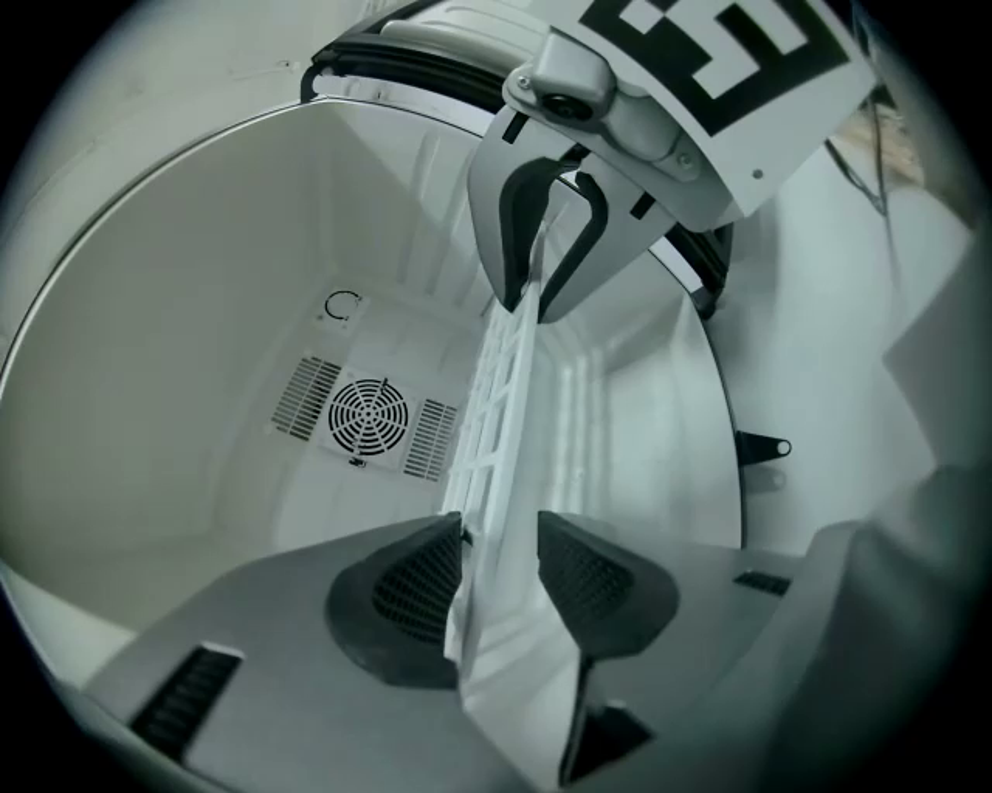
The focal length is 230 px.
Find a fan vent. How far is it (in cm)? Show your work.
Position in the image: (431, 435)
Edge pixels: (420, 478), (441, 403)
Size in pixels = √((441 - 420)² + (478 - 403)²) = 78 px
Actual size ≈ 8.7 cm
Depth = focal length · actual size / size in pixels = 230 · 8.7 / 78 = 25.7 cm
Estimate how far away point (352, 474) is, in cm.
20.3
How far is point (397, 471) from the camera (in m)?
0.223
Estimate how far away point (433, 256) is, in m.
0.235
